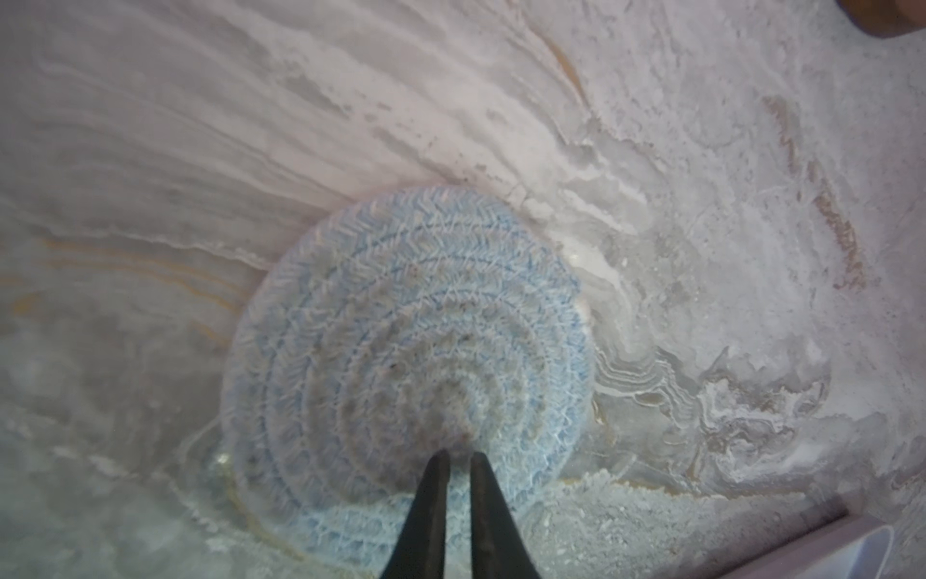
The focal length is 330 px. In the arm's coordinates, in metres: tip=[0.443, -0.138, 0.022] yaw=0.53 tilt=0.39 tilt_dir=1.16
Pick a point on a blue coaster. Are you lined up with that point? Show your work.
Blue coaster: at (413, 342)
Where the gripper would land: (446, 447)
Gap right in the image ≈ -0.011 m
Gap up in the image ≈ 0.037 m
Image right, in the arm's axes = (cos(yaw), sin(yaw)) = (cos(0.53), sin(0.53)) = (0.863, 0.506)
Image up, in the arm's axes = (-sin(yaw), cos(yaw)) = (-0.506, 0.863)
Move = gap right · image right + gap up · image up = -0.011 · (0.863, 0.506) + 0.037 · (-0.506, 0.863) = (-0.028, 0.026) m
New position = tip + move = (0.443, -0.138) + (-0.028, 0.026) = (0.415, -0.112) m
Distance to move = √((-0.028)² + 0.026²) = 0.038 m
Lined up (within 0.02 m)? 0.038 ≥ 0.02, so no
